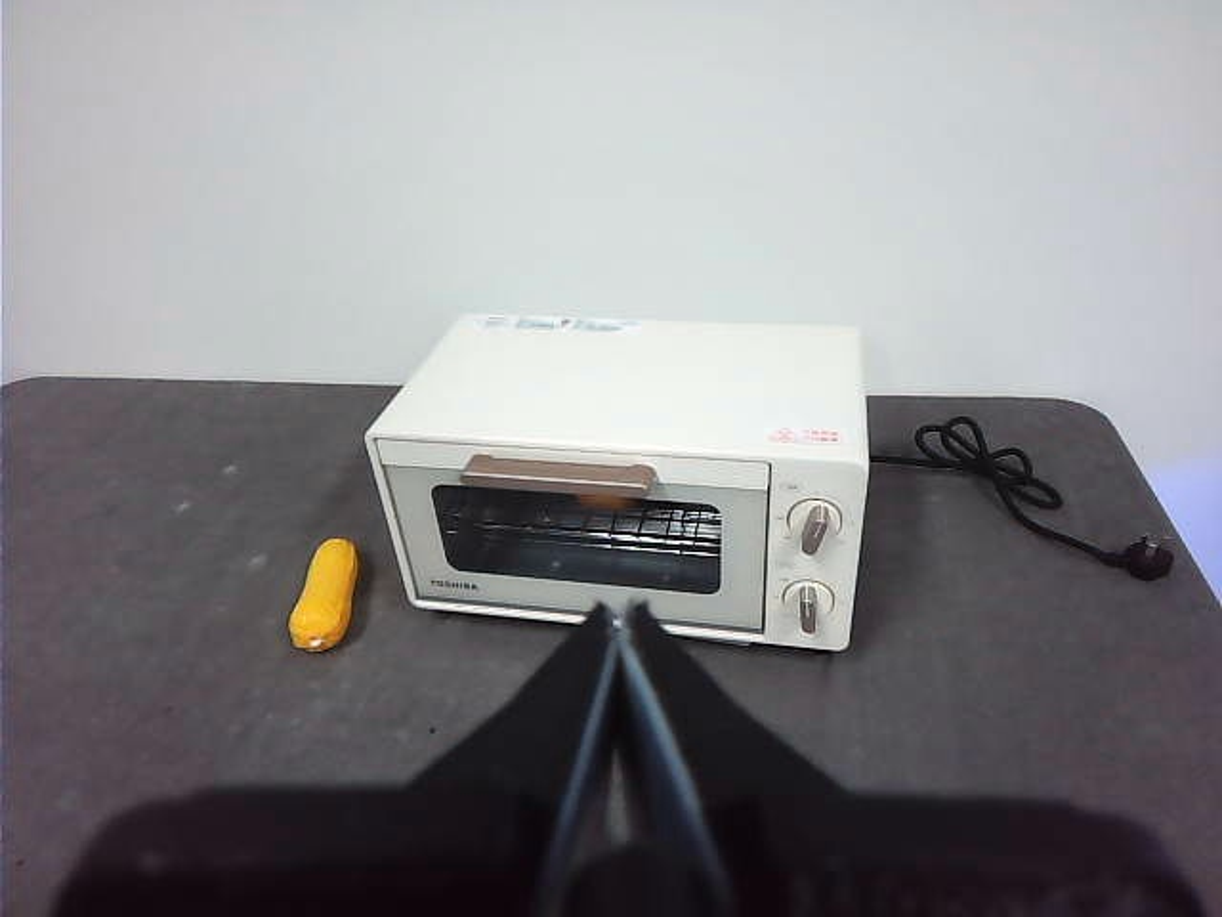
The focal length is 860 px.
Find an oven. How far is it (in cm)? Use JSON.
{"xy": [631, 390], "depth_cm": 65.1}
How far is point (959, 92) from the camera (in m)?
0.84
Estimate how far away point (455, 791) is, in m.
0.06
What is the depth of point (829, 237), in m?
0.93
